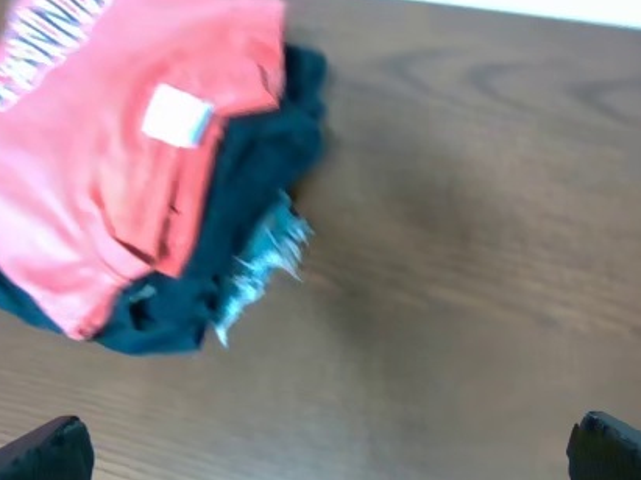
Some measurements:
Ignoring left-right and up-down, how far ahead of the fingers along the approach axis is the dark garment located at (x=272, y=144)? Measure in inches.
approximately 11.7 in
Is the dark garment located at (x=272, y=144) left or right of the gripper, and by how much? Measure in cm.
4.5 cm left
